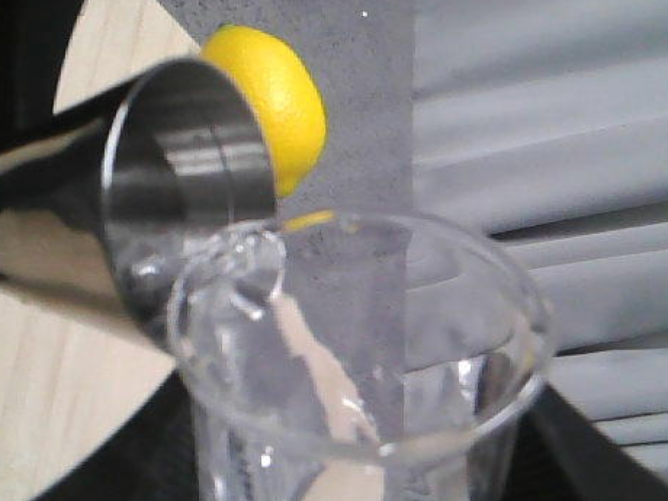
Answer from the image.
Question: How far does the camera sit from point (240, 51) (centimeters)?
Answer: 33.5 centimeters

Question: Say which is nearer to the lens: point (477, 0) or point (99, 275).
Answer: point (99, 275)

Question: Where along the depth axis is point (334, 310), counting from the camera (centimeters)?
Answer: 10.8 centimeters

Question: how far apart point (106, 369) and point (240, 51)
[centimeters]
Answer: 15.5 centimeters

